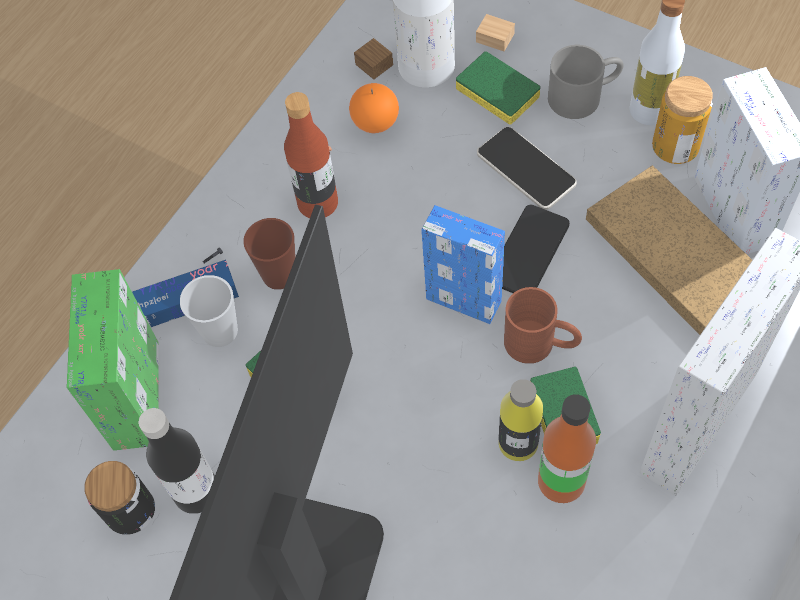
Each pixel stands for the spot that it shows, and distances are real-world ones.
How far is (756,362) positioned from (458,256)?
37.9 cm

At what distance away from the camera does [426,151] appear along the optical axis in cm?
170.1

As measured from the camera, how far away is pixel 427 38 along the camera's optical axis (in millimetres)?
1663

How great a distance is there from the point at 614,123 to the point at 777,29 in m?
1.207

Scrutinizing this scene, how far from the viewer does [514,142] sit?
1690mm

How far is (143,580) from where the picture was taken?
1.411 m

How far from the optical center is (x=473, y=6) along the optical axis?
1.833 m

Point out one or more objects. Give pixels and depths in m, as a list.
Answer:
- phone (526, 168): 1.666 m
- block (373, 58): 1.755 m

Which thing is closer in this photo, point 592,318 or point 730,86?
point 730,86

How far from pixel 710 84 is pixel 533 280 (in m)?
0.442

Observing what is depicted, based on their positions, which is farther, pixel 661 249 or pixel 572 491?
pixel 661 249

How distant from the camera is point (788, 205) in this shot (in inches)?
58.97

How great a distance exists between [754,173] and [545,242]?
0.984ft

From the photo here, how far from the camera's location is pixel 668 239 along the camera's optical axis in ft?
5.156

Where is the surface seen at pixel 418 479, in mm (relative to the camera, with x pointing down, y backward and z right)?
(228, -1455, 23)

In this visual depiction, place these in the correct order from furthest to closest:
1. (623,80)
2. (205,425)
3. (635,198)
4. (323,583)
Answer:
(623,80), (635,198), (205,425), (323,583)

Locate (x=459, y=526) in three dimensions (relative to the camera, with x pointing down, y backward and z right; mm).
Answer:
(281, -1422, 74)

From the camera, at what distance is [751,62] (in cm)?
265.8
